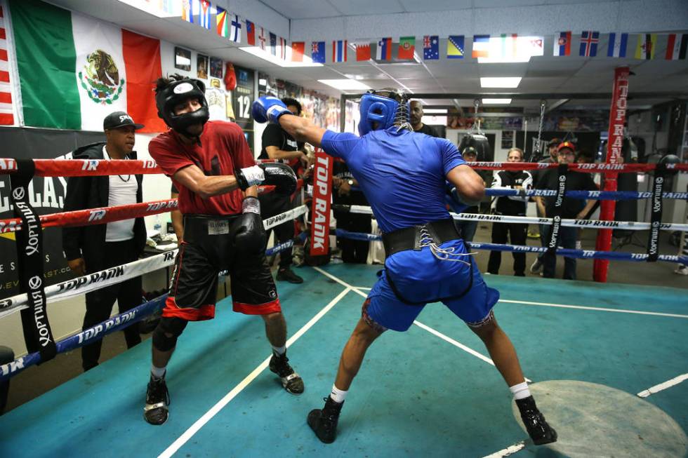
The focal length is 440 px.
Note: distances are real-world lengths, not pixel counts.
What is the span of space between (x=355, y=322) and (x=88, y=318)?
1.71 m

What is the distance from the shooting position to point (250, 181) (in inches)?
72.0

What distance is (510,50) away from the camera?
5.29 metres

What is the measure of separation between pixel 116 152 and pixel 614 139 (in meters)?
5.38

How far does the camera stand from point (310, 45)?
6496 millimetres

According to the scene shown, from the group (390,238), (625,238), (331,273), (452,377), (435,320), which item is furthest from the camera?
(625,238)

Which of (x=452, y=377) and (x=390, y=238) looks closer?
(x=390, y=238)

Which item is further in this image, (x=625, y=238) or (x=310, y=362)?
(x=625, y=238)

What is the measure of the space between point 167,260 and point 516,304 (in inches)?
108

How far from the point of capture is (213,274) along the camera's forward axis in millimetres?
2115

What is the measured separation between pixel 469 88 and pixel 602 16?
5765 mm

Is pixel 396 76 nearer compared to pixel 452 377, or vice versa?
pixel 452 377

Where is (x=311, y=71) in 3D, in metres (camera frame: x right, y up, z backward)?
(-0.66, 3.17, -8.77)

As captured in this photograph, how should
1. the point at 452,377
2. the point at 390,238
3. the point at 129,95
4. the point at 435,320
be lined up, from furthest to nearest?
the point at 129,95
the point at 435,320
the point at 452,377
the point at 390,238

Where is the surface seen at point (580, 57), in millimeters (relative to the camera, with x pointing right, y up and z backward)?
(3836, 2782, -7070)

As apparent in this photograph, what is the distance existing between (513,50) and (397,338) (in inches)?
164

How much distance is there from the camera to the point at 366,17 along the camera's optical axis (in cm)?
594

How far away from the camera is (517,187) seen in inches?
218

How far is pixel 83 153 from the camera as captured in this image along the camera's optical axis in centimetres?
264

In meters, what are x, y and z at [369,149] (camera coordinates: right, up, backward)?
(0.11, 0.33, -1.80)

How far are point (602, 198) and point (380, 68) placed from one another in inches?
216

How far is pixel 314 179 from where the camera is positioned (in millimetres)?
4406

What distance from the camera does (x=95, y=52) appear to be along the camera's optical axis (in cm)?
498
